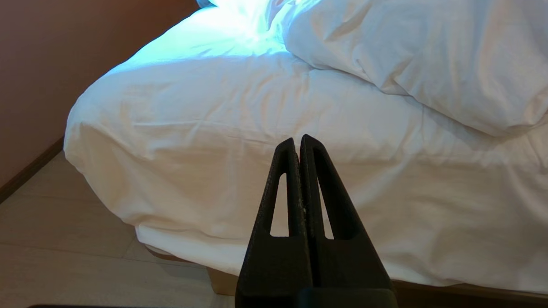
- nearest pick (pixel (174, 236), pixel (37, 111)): pixel (174, 236)
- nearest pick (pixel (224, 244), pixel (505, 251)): pixel (505, 251)
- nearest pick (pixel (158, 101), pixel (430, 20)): pixel (430, 20)
